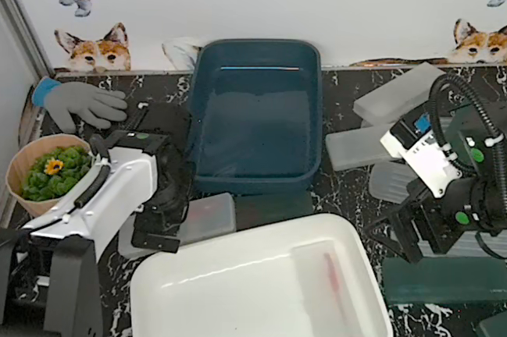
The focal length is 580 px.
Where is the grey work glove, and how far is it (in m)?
(69, 101), 1.185 m
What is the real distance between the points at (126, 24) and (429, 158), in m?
0.80
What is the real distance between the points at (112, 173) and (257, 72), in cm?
65.3
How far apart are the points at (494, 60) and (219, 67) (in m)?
0.60
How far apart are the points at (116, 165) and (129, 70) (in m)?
0.69
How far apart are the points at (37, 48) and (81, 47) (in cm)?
8.6
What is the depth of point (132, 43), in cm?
124.9
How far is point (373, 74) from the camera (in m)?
1.24
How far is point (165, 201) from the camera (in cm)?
78.1
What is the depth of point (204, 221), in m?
0.96
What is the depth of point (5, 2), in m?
1.09
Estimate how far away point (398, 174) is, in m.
1.06
